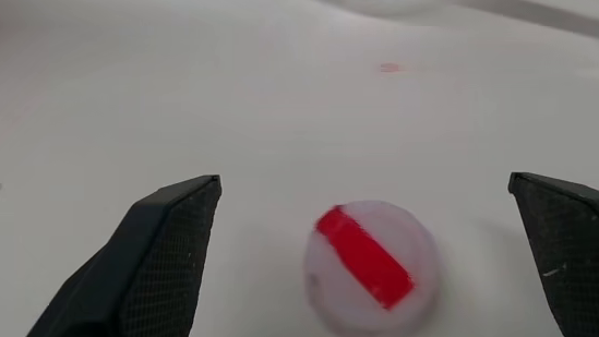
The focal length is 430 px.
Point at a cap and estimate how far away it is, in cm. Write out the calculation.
Pixel: (369, 267)
Endpoints: (304, 273), (439, 273)
Apparent size = 439 − 304 = 135 px
Actual size ≈ 3.7 cm
Depth = focal length × actual size ÷ apparent size = 430 × 3.7 ÷ 135 = 11.8 cm
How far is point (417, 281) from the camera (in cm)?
11.7
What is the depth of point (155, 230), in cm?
6.9
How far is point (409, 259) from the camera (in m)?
0.120
